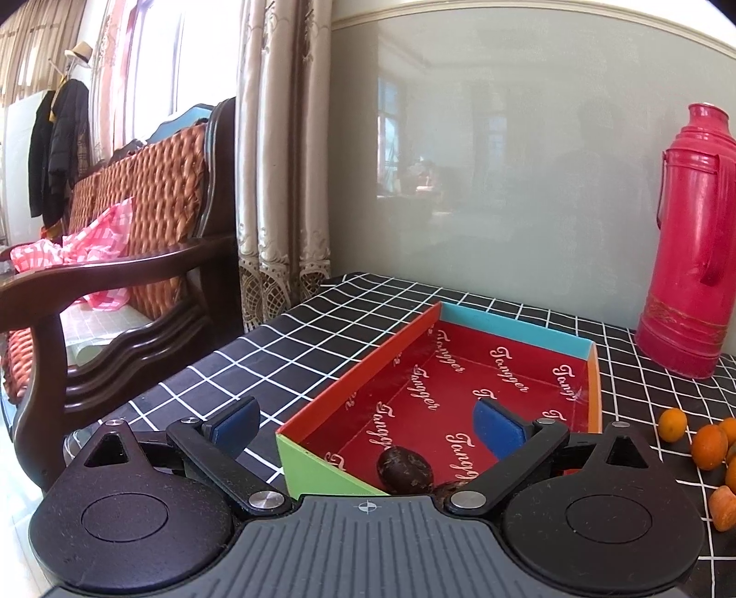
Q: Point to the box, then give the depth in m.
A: (350, 395), 0.227 m
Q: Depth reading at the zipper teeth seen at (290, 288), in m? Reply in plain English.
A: This photo doesn't show any zipper teeth.
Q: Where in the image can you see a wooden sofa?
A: (138, 258)
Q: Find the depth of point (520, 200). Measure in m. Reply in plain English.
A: It's 0.483 m away.
